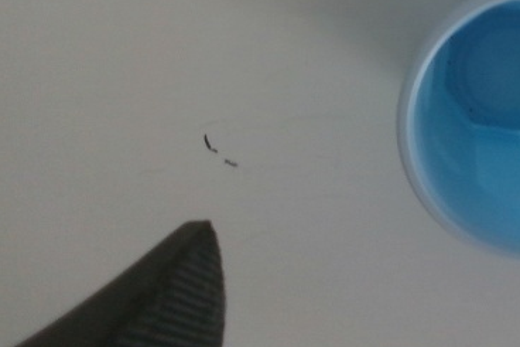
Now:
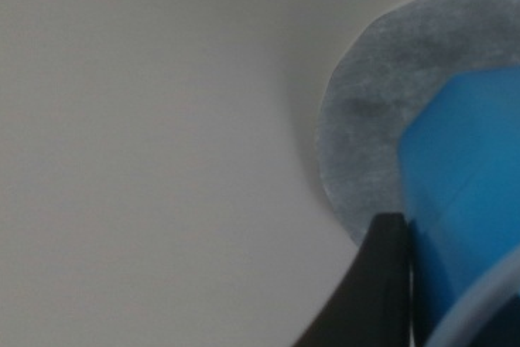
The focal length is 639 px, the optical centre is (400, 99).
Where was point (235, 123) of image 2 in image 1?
out of view
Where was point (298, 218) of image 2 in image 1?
out of view
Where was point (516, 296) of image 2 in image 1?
on the gripper
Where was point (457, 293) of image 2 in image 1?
on the gripper
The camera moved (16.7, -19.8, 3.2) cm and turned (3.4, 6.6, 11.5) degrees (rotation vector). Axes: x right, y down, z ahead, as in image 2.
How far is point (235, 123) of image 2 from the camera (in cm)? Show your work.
Same point in image 1: out of view, so can't triangulate
Depth ≈ 19.1 cm
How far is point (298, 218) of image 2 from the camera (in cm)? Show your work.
Same point in image 1: out of view, so can't triangulate
Depth ≈ 19.6 cm
